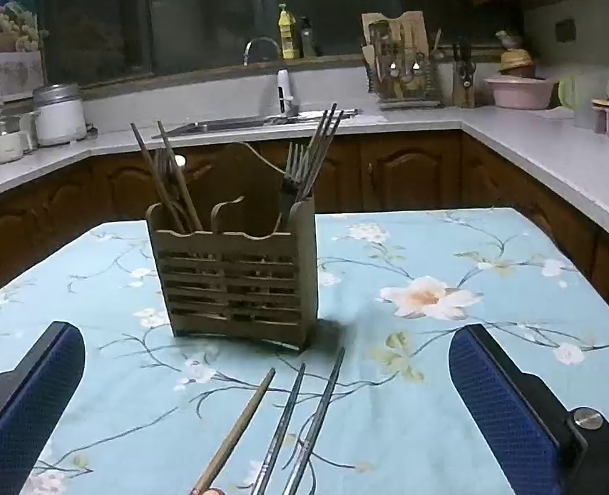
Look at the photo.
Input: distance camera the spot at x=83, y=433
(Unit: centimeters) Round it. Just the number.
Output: 30
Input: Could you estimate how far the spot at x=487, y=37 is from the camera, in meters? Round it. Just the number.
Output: 1.84
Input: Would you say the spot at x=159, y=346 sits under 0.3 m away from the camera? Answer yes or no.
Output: No
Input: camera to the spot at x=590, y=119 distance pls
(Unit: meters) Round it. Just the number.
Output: 1.06
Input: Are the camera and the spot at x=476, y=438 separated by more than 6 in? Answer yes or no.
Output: Yes
